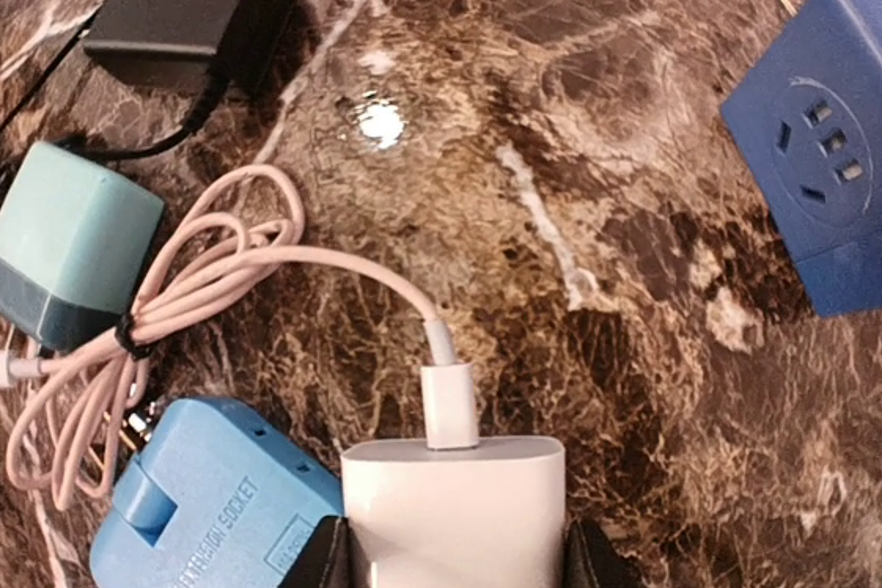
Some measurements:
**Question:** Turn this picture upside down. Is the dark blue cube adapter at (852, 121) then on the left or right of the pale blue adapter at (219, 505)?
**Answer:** left

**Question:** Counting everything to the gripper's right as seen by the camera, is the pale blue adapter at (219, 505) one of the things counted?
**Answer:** no

